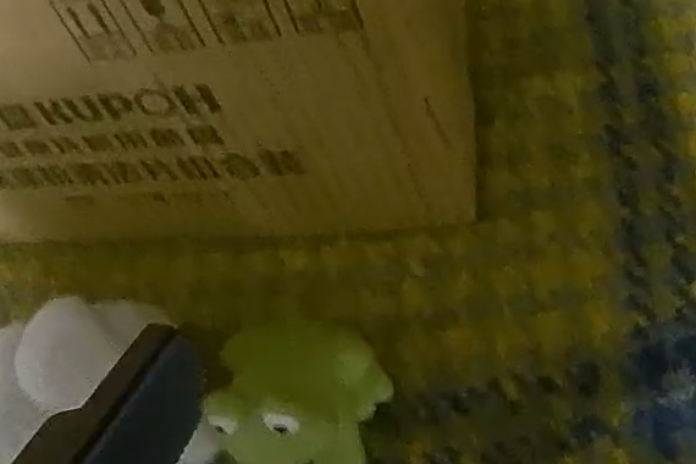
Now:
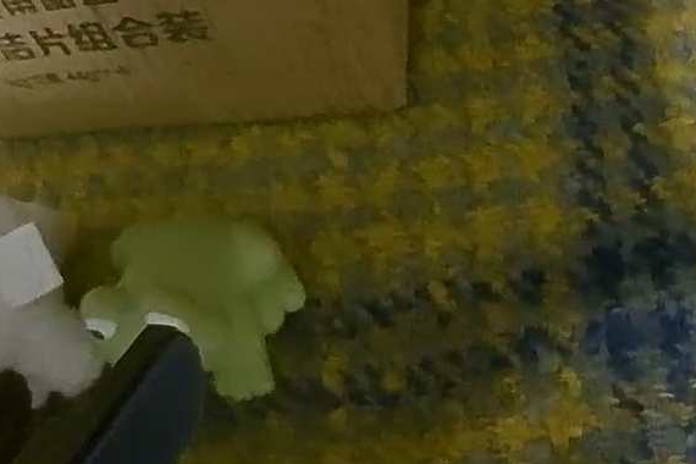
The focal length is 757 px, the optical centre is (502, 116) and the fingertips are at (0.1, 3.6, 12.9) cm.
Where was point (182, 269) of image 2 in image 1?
[290, 371]
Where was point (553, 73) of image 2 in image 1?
[605, 190]
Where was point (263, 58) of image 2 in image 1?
[354, 188]
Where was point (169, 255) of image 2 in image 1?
[277, 359]
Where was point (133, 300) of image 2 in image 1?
[252, 402]
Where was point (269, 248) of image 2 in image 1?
[363, 351]
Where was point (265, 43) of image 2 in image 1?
[357, 178]
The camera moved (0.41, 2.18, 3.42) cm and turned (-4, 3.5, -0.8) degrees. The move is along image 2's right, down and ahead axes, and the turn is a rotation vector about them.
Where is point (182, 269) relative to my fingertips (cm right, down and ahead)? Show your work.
Same point in image 1: (290, 371)
Lens distortion: too large to triangulate
Estimated depth ~ 18.0 cm
Right of the camera ~ -8.3 cm
Down from the camera ~ 3.9 cm
Offset = (right, down, depth) - fingertips = (-8.3, 3.9, 18.0) - (0.1, 3.6, 12.9) = (-8.4, 0.3, 5.1) cm
Between the fingers? no
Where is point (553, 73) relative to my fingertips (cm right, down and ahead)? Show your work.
Same point in image 1: (605, 190)
Lens distortion: small
Corrected for the turn = (605, 190) rotated by (4, -3.5, 0.8) degrees = (557, 138)
Shift in y = 138 - 73 = 65 px
Pixels from centre = 138 - 116 = 22 px
Depth = (focal length * move down - pixels from centre * move ahead) / shift = (757 * 2.18 - 22 * 3.42) / 65 = (1650.26 - 75.24) / 65 = 1575.02 / 65 = 24.2 cm
Right of the camera = (x - centre x) * depth / focal length = (553 - 502) * 24.2 / 757 = 1.6 cm
Down from the camera = (y - centre y) * depth / focal length = (73 - 116) * 24.2 / 757 = -1.4 cm
Offset = (right, down, depth) - fingertips = (1.6, -1.4, 24.2) - (0.1, 3.6, 12.9) = (1.5, -5.0, 11.3) cm
Between the fingers? no
